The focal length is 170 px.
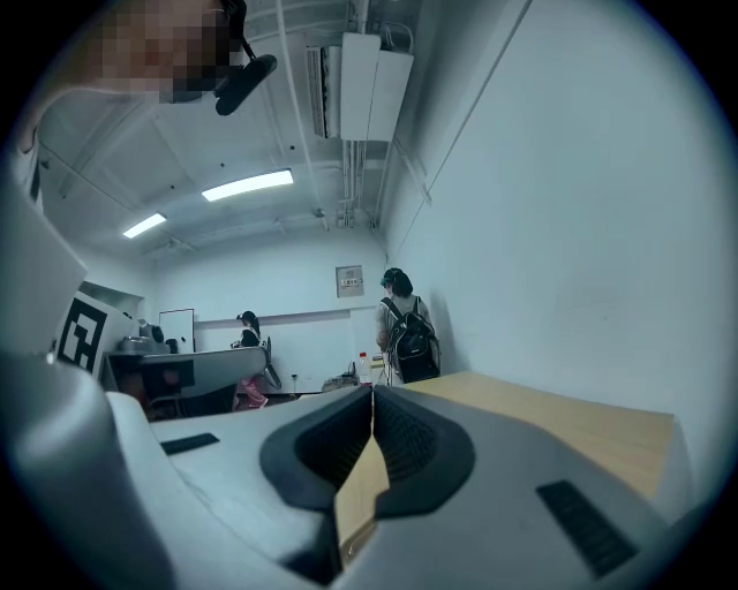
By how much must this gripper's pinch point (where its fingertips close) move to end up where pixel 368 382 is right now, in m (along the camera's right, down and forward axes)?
(-0.015, 0.343, 0.659)

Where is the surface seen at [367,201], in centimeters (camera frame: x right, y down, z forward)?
(-9.5, -157.2, 263.6)

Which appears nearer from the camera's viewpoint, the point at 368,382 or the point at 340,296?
the point at 368,382

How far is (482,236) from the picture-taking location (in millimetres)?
809

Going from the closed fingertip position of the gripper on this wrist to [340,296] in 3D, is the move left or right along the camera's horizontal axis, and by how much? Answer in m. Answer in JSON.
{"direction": "left", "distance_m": 0.536}

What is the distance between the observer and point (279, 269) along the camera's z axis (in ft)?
9.369

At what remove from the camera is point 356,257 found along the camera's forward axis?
3028 millimetres

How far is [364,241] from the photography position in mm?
3092

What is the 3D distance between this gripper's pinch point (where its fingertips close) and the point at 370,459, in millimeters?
444

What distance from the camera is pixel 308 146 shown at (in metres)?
1.734

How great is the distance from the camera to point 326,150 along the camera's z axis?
181.6 centimetres

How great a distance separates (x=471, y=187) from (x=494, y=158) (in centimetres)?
22.1

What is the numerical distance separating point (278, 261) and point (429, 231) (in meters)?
2.632

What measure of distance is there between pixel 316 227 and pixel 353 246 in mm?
802

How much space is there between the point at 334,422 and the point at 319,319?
9.715 ft

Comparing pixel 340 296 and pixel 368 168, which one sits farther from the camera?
pixel 340 296

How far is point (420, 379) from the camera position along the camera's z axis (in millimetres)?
1072

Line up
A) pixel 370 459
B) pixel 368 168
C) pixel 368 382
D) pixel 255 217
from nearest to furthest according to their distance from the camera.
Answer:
pixel 370 459 → pixel 368 382 → pixel 368 168 → pixel 255 217

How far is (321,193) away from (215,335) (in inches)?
126.91

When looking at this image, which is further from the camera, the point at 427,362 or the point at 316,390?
the point at 316,390

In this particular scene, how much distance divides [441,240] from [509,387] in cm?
105.7

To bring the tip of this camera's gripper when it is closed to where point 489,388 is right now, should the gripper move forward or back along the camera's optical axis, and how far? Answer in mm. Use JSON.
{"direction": "forward", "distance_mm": 548}

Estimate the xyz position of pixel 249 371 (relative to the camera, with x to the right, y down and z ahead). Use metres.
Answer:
(-0.102, 0.061, 0.120)

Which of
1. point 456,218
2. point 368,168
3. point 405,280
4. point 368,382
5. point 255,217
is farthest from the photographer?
point 255,217

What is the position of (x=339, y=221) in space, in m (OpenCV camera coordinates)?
(-0.602, -1.357, 2.962)

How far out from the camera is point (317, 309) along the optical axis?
2822 millimetres

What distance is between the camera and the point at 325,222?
2.852 m
